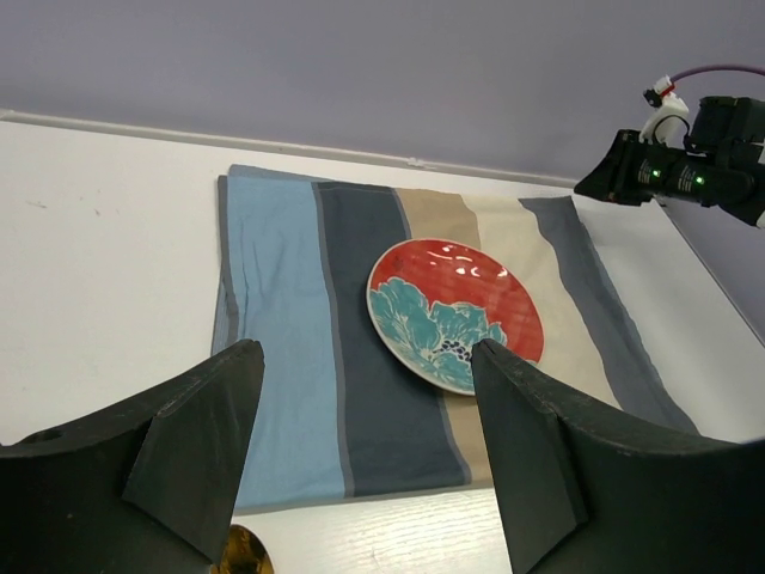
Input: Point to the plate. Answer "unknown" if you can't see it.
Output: 460,299
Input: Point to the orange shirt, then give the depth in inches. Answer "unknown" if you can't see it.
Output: unknown
